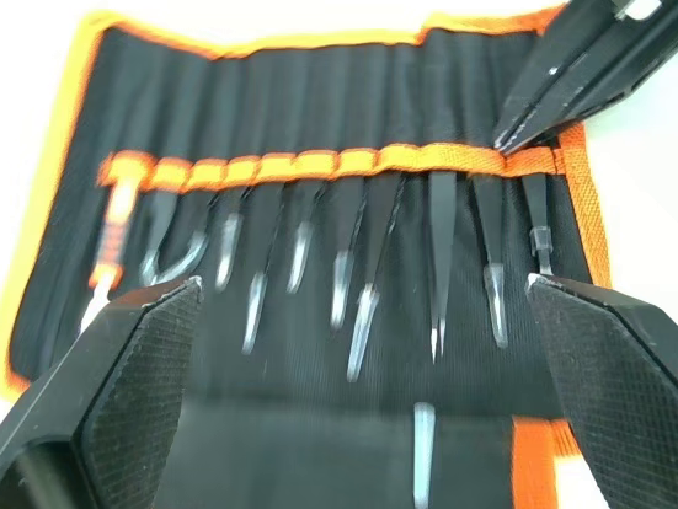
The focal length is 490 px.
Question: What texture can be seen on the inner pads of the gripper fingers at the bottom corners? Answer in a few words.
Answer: A fine mesh-like texture

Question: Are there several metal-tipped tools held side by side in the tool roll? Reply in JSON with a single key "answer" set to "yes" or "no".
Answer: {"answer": "yes"}

Question: From where the camera sits, does the spot seen at (x=442, y=245) lie nearer than the point at (x=630, y=470)? Reply YES or NO.
Answer: NO

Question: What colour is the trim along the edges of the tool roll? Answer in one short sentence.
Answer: The trim is orange.

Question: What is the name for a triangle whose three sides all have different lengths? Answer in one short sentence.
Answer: It is called a scalene triangle.

